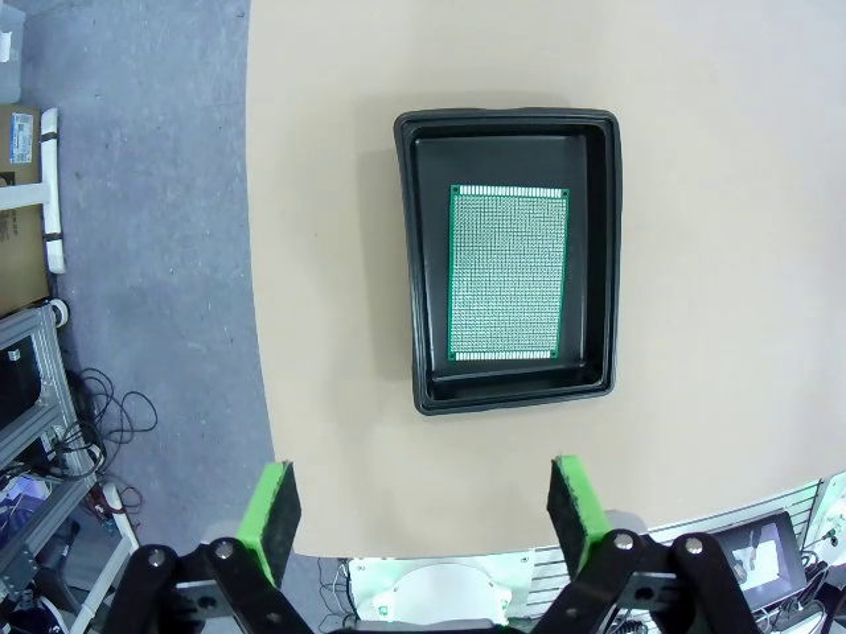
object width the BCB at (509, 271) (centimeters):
8
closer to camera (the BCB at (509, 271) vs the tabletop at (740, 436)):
BCB
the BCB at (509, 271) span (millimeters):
118
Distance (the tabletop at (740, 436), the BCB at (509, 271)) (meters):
0.29
